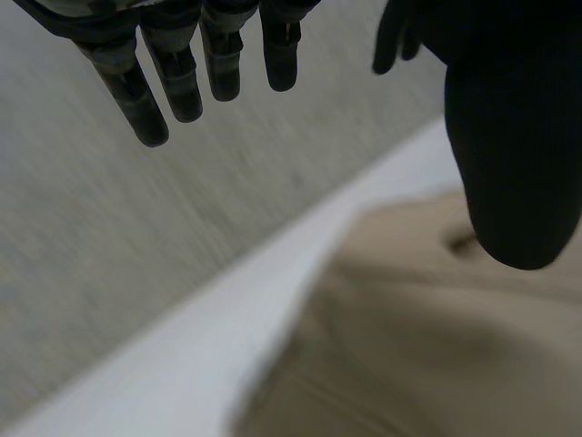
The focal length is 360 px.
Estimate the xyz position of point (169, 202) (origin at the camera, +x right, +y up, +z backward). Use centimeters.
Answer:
(-21.1, 3.3, -61.6)

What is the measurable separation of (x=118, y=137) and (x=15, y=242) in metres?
0.218

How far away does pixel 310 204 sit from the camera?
735 millimetres

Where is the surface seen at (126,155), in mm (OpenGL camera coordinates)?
(-272, 109, -586)

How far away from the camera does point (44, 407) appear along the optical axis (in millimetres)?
529

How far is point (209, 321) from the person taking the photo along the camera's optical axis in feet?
1.573

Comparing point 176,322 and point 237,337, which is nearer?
point 237,337

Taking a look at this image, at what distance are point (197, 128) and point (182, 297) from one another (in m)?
0.299

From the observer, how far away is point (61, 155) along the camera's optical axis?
546 mm

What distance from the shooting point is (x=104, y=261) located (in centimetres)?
57.4

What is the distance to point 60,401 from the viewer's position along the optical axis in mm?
517

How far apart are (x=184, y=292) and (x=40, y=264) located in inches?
8.69

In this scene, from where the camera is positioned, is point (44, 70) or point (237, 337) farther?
point (44, 70)

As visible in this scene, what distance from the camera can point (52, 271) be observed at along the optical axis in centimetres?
54.3

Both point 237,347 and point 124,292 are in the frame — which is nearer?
point 237,347

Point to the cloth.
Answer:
(409, 346)

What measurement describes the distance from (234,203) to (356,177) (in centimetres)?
28.1

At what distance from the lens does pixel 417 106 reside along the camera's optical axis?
33.78 inches
